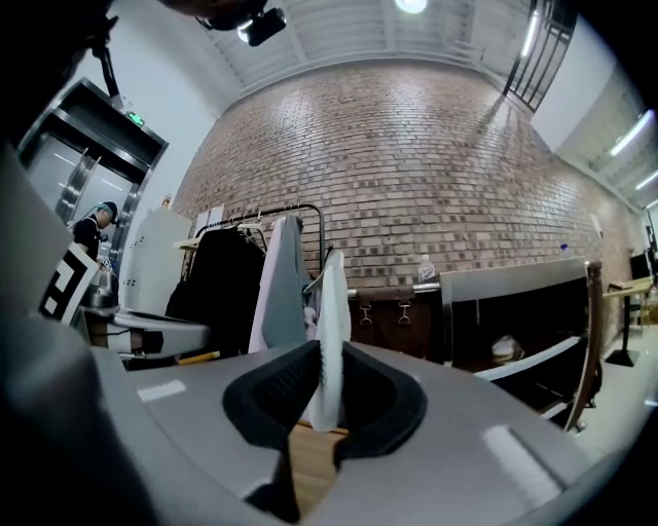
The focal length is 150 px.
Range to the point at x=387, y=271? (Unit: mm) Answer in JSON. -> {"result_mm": 833}
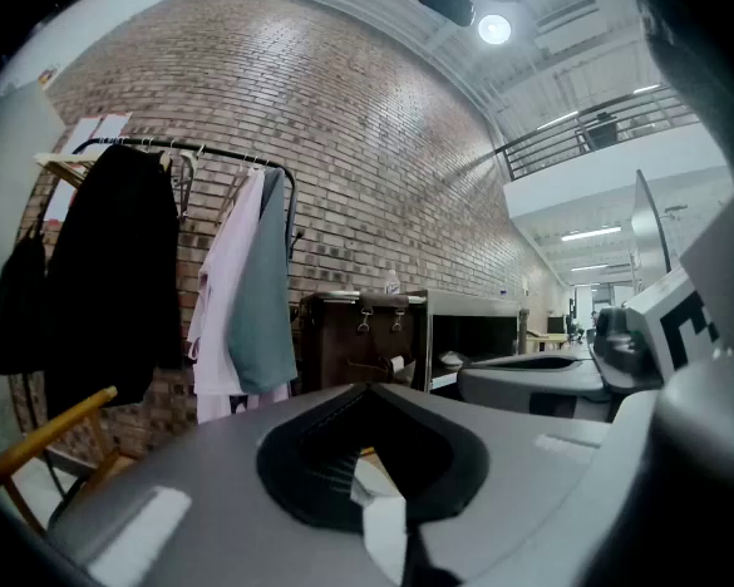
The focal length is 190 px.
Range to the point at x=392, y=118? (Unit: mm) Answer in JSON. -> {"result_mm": 1244}
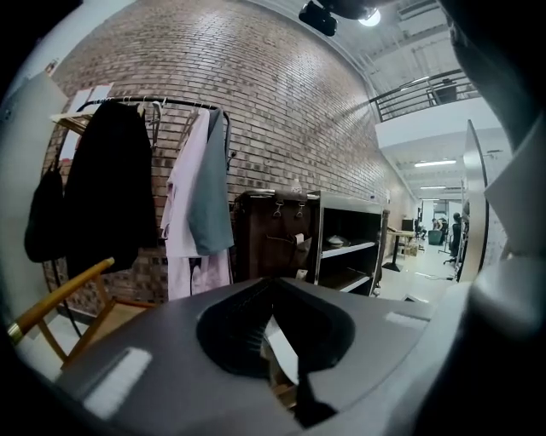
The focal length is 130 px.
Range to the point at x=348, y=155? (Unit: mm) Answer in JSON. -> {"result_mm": 1499}
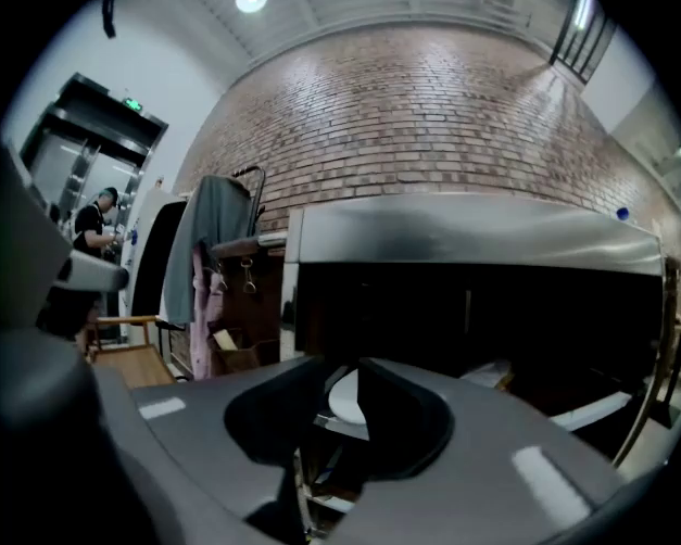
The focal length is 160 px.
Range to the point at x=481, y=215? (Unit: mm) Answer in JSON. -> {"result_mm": 129}
